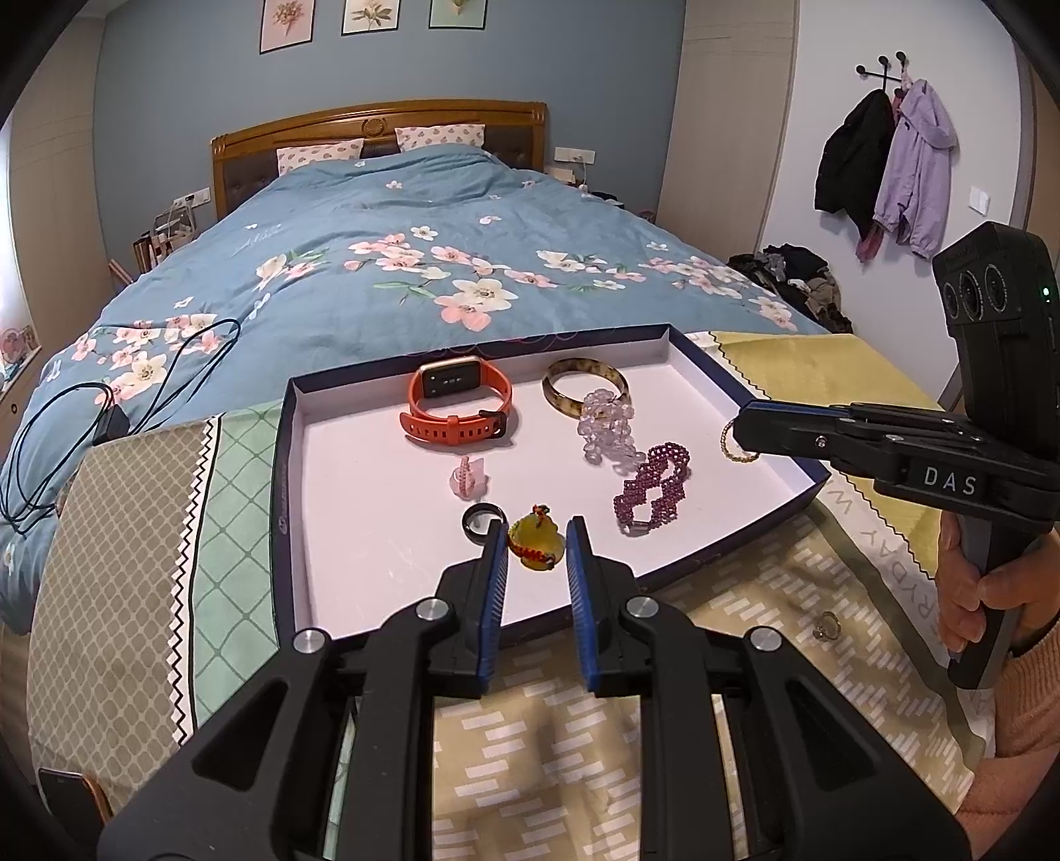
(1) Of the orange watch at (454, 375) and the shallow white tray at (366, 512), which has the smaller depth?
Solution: The shallow white tray.
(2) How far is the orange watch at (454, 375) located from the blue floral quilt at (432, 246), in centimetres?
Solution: ~57.9 centimetres.
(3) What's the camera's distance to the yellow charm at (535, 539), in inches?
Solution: ~4.9 inches.
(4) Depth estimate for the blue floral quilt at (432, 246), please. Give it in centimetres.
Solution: ~72.7 centimetres.
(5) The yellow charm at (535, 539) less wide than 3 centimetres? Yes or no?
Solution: Yes.
